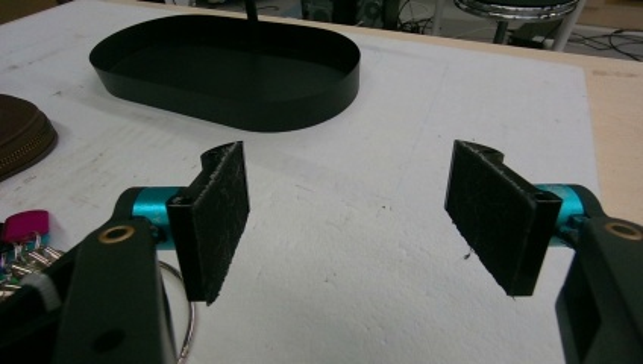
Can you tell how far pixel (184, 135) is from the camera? 281mm
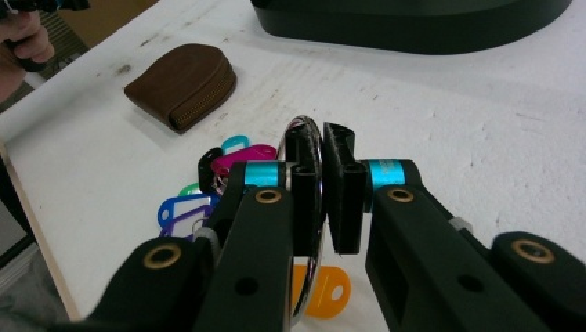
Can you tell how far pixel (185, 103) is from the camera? 248mm
